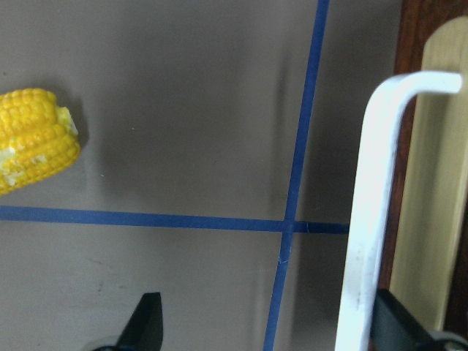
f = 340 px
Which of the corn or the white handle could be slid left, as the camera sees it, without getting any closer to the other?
The corn

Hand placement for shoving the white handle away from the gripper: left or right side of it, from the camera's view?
Left

